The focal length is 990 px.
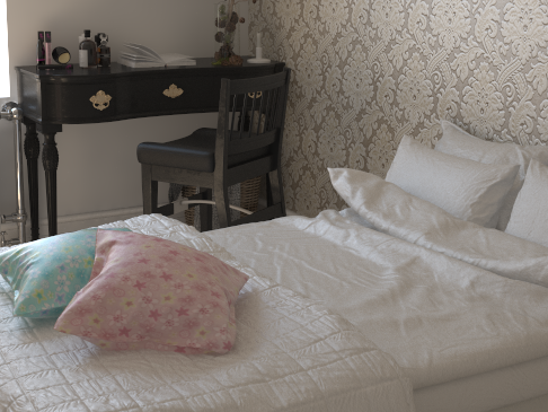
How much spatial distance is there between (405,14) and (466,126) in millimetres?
515

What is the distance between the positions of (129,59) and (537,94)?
185 centimetres

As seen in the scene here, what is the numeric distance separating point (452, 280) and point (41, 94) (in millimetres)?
2063

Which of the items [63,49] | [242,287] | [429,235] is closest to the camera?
[242,287]

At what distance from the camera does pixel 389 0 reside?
366cm

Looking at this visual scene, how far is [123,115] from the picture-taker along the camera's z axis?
13.2 feet

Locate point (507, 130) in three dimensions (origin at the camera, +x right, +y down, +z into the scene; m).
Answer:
(0.76, -0.25, 3.19)

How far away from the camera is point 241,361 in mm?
1933

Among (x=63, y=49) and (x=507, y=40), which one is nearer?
(x=507, y=40)

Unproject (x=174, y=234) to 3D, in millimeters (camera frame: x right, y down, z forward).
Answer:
(-265, 73, 2672)

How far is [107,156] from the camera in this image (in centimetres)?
446

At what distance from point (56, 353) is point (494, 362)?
893 millimetres

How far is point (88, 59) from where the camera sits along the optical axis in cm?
410

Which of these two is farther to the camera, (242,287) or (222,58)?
(222,58)

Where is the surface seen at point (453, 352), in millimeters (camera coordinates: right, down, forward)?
(373, 302, 2074)

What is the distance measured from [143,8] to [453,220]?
2.16 metres

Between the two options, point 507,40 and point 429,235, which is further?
point 507,40

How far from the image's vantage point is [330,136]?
13.6 feet

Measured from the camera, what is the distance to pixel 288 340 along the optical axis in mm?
2015

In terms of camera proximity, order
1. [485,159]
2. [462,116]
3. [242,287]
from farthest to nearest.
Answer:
[462,116], [485,159], [242,287]

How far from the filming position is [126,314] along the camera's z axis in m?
2.01

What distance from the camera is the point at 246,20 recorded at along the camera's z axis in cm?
465

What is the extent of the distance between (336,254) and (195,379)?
0.94 metres
